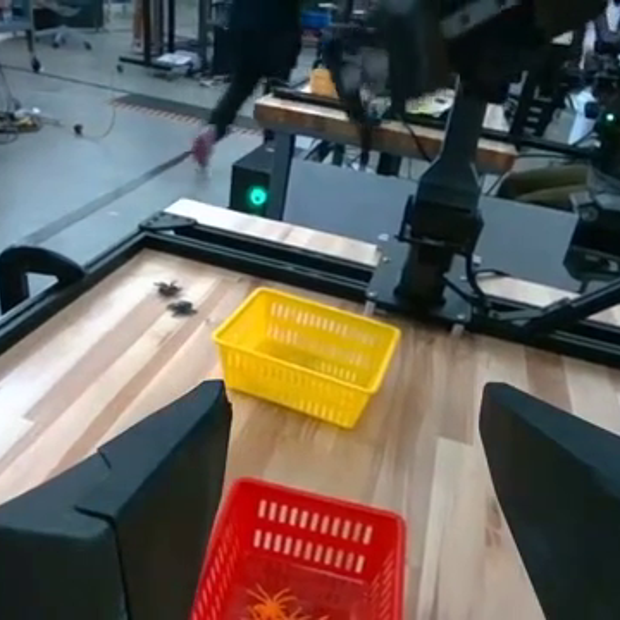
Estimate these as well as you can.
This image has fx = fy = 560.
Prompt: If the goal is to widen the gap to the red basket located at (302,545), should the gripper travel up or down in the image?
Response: Up

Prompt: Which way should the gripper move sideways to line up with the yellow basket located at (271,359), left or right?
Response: Left

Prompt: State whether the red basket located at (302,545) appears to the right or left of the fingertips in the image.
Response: Left

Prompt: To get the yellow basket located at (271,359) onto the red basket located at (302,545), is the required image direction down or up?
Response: Down

